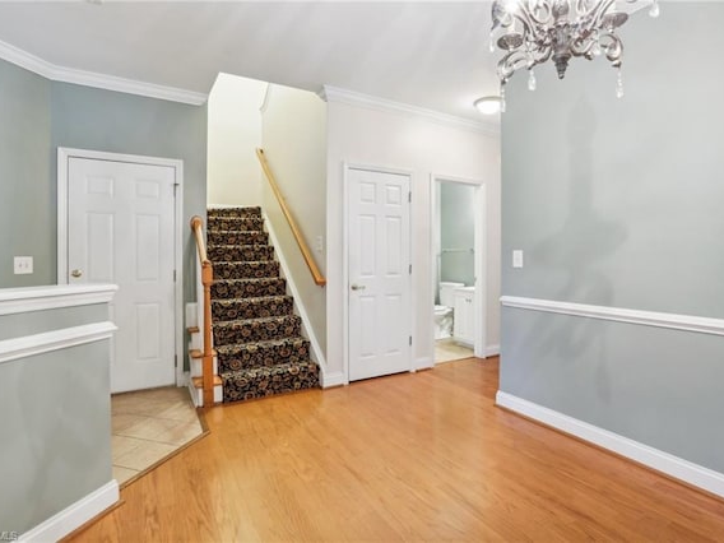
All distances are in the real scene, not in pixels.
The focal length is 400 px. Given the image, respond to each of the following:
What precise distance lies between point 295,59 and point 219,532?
3.06 meters

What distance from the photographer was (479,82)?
340 cm

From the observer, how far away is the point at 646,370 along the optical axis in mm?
2252

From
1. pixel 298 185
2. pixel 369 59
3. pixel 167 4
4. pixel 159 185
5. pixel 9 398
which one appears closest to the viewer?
pixel 9 398

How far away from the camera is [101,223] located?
11.3 ft

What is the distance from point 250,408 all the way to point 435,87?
10.4ft

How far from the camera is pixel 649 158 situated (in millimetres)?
2207

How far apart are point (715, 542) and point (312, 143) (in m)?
3.90

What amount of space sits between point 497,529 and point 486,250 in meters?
3.30

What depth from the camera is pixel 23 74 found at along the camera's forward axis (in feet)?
9.93

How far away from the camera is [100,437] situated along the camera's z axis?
194 cm

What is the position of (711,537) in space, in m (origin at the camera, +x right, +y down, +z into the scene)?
(1.51, 1.14, 1.68)

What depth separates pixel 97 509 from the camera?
6.17 feet

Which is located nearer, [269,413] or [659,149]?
[659,149]

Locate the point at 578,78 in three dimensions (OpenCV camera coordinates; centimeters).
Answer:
(142, -126, 257)

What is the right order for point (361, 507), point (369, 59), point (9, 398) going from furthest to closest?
1. point (369, 59)
2. point (361, 507)
3. point (9, 398)

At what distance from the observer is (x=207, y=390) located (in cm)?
321

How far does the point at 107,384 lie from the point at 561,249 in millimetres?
2800

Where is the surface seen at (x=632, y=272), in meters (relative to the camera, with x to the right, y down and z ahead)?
(1.59, 0.00, 2.30)

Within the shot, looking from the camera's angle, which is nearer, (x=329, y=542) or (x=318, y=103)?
(x=329, y=542)

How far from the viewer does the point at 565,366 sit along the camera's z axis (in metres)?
2.69

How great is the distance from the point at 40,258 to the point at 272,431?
2283 millimetres

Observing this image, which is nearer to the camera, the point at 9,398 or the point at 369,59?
the point at 9,398
